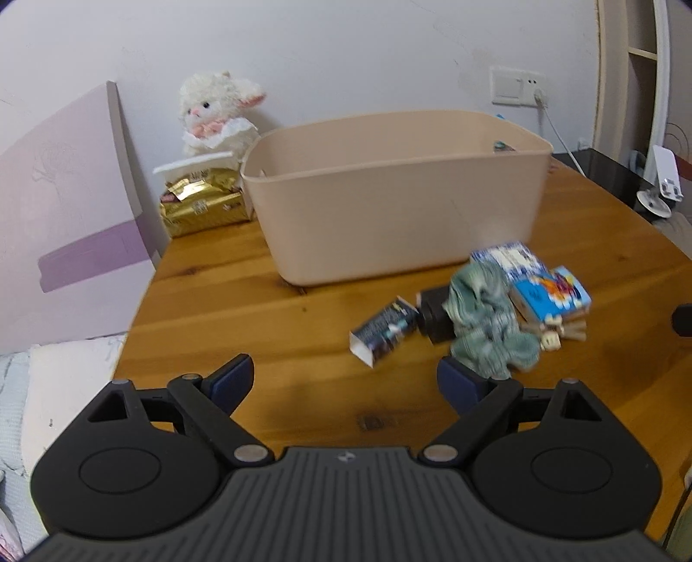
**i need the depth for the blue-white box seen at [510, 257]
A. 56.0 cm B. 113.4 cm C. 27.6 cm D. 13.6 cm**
C. 27.6 cm

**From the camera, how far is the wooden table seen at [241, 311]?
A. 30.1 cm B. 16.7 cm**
A. 30.1 cm

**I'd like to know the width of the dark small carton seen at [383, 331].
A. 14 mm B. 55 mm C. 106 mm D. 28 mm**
D. 28 mm

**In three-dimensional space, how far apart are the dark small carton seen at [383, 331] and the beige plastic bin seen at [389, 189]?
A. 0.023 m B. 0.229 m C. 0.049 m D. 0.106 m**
D. 0.106 m

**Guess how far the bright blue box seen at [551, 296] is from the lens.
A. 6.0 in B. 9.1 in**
B. 9.1 in

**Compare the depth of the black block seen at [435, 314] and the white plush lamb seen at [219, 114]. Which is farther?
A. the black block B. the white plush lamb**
B. the white plush lamb

